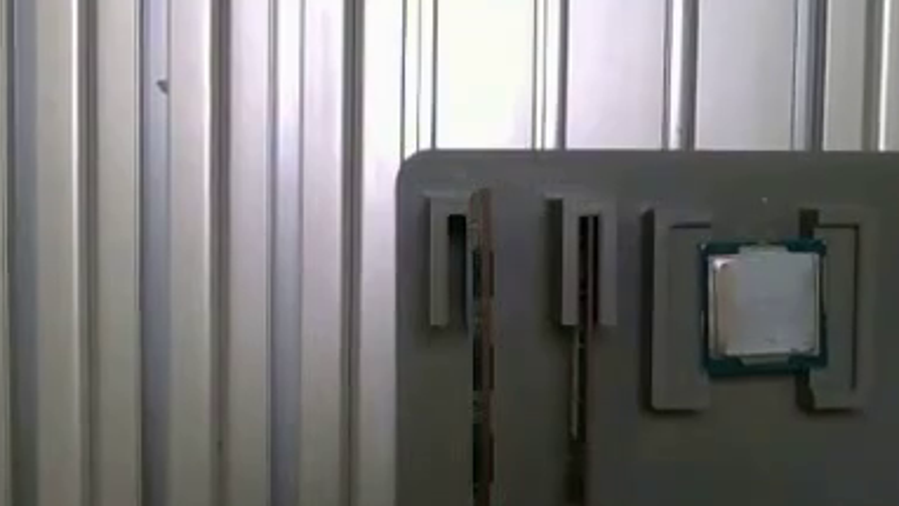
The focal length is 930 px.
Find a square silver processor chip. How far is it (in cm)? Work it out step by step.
Pixel: (766, 314)
Opposite edges: (763, 245), (763, 365)
Size in pixels = 365 - 245 = 120 px
Physical size ≈ 3.4 cm
Distance = focal length * physical size / size in pixels = 930 * 3.4 / 120 = 26.4 cm
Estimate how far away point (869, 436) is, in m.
0.278
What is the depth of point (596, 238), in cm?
25.3
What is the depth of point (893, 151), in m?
0.274
